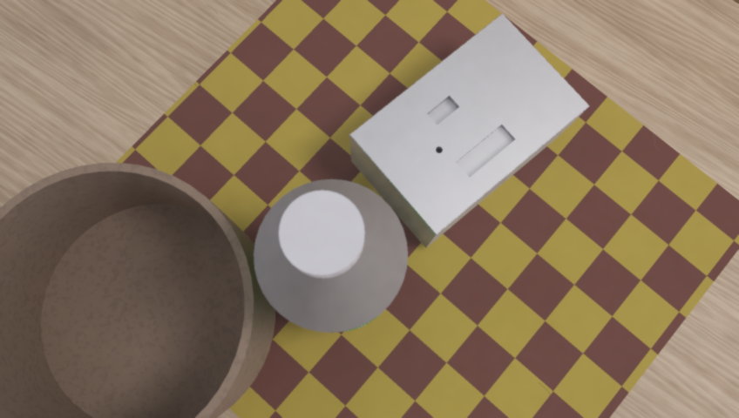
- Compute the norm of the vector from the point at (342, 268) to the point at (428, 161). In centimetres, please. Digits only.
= 17.9
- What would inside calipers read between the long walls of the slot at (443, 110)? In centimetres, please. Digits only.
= 1.0
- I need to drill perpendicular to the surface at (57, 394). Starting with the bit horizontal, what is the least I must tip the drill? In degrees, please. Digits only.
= 1
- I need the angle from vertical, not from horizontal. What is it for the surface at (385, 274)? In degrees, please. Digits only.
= 27
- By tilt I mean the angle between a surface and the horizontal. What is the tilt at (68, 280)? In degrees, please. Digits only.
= 0
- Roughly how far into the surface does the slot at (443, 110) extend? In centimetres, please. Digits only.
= 0.5
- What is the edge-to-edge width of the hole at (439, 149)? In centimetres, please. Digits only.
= 0.4
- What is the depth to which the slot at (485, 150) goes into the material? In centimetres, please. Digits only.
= 0.4
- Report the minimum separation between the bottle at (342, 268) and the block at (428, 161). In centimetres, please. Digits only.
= 2.4
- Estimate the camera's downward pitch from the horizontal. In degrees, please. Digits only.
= 79
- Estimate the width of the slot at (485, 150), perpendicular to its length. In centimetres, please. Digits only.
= 1.3
